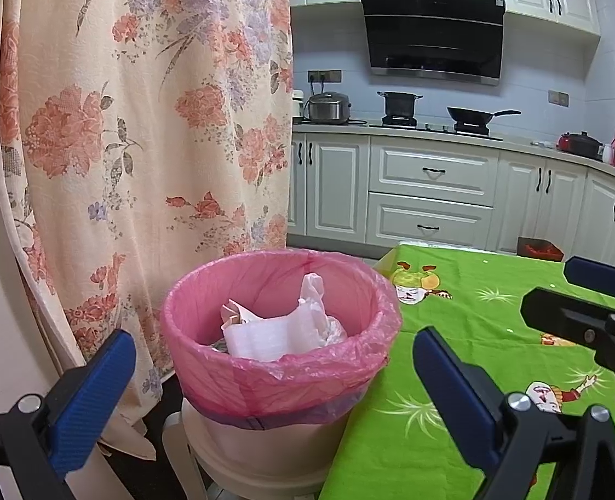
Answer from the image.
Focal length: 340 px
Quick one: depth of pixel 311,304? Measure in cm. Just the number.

39.8

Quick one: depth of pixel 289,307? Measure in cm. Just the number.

47.8

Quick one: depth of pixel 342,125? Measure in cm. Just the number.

198.0

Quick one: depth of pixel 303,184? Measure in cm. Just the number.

202.3

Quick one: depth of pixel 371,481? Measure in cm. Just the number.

22.8

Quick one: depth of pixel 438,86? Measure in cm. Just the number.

198.8

